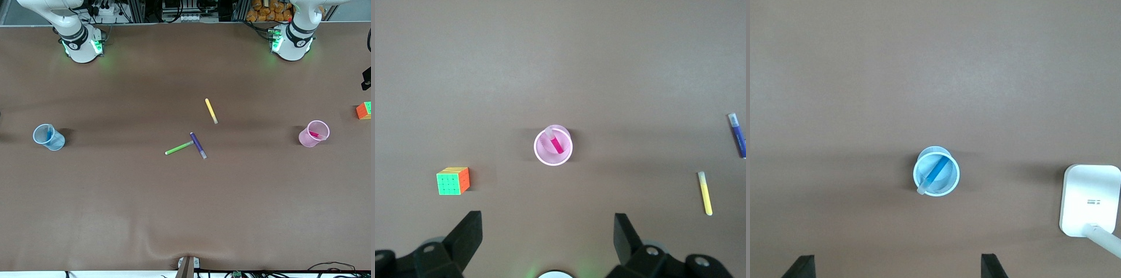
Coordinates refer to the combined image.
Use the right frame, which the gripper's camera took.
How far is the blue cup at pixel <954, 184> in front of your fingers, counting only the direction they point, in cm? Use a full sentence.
Counting only the direction the gripper points, the blue cup at pixel <954, 184> is ahead of the jaw tips by 38.6 cm.

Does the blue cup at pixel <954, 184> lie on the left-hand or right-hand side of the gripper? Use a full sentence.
In the photo, the blue cup at pixel <954, 184> is found to the right of the gripper.

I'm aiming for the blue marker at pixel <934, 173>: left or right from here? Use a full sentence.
To center on the blue marker at pixel <934, 173>, the arm must translate right.

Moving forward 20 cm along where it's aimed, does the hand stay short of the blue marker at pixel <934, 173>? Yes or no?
yes

